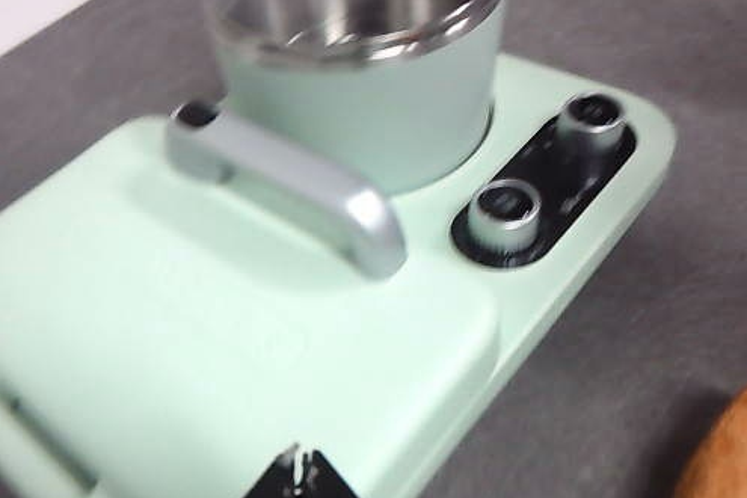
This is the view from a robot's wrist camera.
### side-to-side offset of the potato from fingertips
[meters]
0.164 m right

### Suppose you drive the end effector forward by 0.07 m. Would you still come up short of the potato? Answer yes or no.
yes

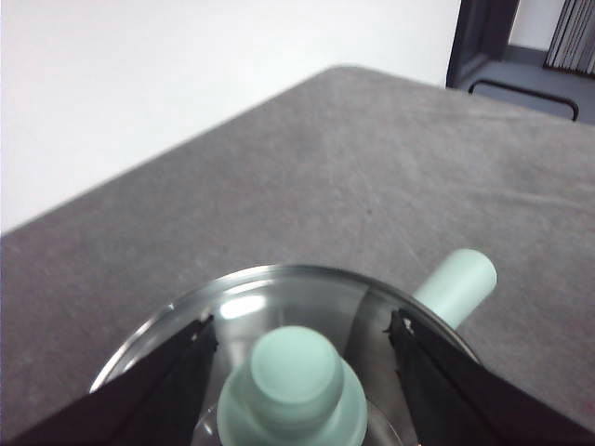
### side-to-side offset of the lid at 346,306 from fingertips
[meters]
0.020 m right

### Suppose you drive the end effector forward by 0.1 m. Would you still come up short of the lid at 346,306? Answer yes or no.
no

